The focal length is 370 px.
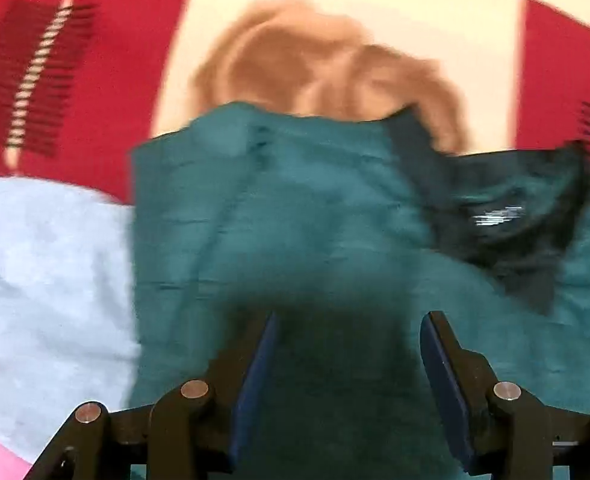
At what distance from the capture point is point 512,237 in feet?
0.74

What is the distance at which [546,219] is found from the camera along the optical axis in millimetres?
226

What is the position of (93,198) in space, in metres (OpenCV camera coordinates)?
(-0.153, -0.030, 0.251)

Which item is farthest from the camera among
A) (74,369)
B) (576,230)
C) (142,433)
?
(576,230)

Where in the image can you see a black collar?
[510, 212]

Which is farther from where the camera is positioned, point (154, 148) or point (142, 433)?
point (154, 148)

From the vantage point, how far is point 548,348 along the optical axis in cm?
21.4

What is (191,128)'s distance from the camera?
23.0cm

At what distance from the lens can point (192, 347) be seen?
0.18m

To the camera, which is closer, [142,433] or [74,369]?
[142,433]

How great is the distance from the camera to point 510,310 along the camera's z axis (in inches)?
8.29

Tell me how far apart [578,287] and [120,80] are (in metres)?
0.40

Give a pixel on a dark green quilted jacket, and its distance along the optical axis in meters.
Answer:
(329, 260), 0.213 meters

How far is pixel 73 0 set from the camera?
0.24 metres

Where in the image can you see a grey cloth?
[34,272]

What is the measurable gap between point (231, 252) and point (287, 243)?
3.3cm

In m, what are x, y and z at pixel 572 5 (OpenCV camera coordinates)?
(0.237, -0.212, 0.212)

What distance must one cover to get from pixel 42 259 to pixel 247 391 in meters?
0.21

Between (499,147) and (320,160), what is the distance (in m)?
0.14

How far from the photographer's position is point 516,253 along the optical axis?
22.5 centimetres
